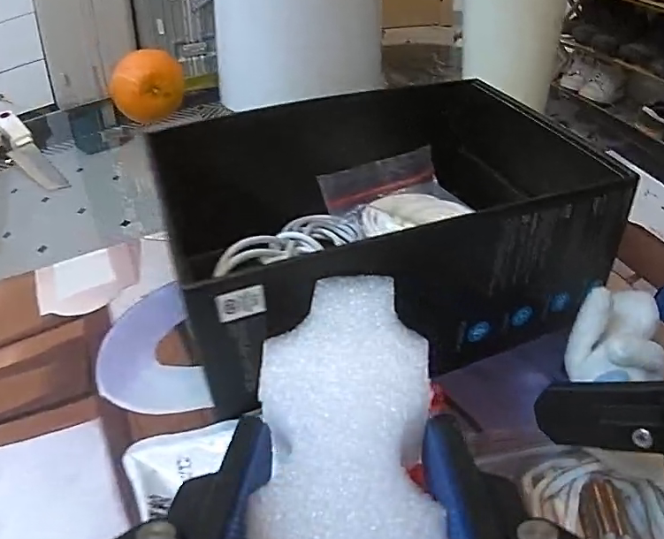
**Question:** How much distance separates the camera from the spot at pixel 180,39? Answer in m.
**Answer:** 1.565 m.

**Question:** Which is closer: the spot at pixel 89,284, the spot at pixel 191,24?
**Answer:** The spot at pixel 89,284.

**Question:** What is the Euclidean distance between the spot at pixel 296,356 and the spot at pixel 191,24? Answer in m.
**Answer:** 1.683 m.

**Question:** Report the depth value at the spot at pixel 186,45. Answer in m.
**Answer:** 1.583 m.

**Question:** distance from the spot at pixel 89,284 to the spot at pixel 446,187? Answer in m.
**Answer:** 0.203 m.

**Question:** What's the range from the camera to the spot at pixel 446,187? Answer in m.
**Answer:** 0.305 m.

**Question:** What depth would a depth sensor at the camera report for the spot at pixel 350,385? Answer in m.
**Answer:** 0.120 m.

**Question:** depth of the spot at pixel 296,356
Answer in m.
**Answer:** 0.127 m.

